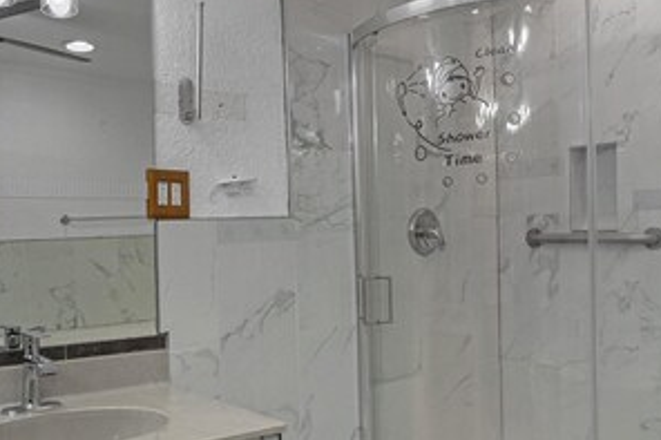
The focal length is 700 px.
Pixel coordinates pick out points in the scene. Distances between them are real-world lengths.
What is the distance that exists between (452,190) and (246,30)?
88cm

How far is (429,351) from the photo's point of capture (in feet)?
8.37

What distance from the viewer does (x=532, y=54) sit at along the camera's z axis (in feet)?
7.62

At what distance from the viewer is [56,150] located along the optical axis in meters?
1.82

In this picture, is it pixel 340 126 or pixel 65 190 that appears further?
pixel 340 126

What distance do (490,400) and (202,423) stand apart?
1.38 m

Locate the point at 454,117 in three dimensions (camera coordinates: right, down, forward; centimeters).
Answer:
(40, -34, 241)

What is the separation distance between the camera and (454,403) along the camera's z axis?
8.59 ft

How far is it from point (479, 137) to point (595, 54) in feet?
1.38

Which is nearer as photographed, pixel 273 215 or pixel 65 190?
pixel 65 190

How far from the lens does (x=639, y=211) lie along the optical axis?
237 centimetres

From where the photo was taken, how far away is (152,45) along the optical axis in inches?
78.6

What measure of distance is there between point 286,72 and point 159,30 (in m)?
0.48

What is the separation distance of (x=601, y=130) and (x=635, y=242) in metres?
0.38

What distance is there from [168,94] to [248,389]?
94 centimetres

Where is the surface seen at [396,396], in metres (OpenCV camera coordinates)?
(0.23, 0.63, 2.52)

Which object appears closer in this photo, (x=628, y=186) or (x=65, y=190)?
(x=65, y=190)

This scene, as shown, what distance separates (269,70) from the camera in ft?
7.49

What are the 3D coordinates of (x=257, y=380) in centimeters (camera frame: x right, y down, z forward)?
(-24, 51, 221)

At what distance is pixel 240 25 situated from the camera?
2.21 metres

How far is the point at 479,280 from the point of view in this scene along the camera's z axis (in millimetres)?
2594
